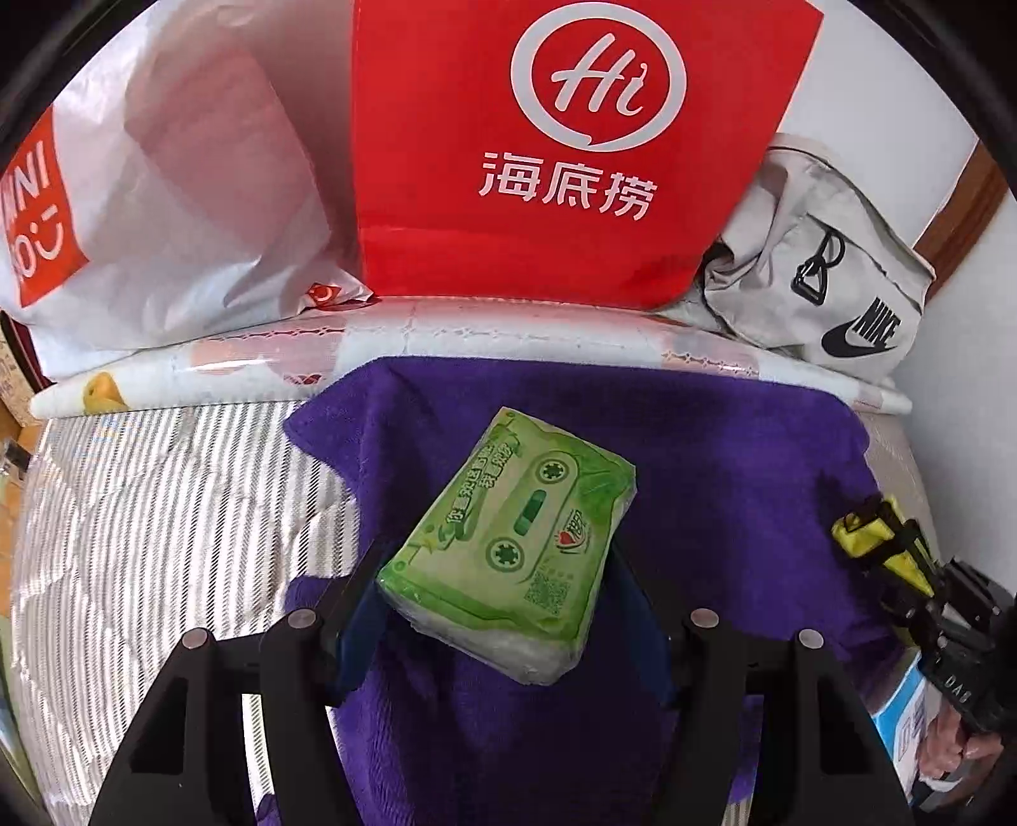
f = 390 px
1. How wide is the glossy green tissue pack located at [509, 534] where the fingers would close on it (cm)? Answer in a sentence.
From the image, the width of the glossy green tissue pack located at [509, 534] is estimated at 5.0 centimetres.
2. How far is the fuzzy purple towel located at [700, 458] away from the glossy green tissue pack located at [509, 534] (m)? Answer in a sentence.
The distance of the fuzzy purple towel located at [700, 458] from the glossy green tissue pack located at [509, 534] is about 0.152 metres.
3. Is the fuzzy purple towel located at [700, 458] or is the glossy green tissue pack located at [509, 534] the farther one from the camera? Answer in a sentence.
Comparing how far the fuzzy purple towel located at [700, 458] and the glossy green tissue pack located at [509, 534] are from the camera, the farther is the fuzzy purple towel.
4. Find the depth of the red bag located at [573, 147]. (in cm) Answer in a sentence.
The red bag located at [573, 147] is at a depth of 15.0 centimetres.
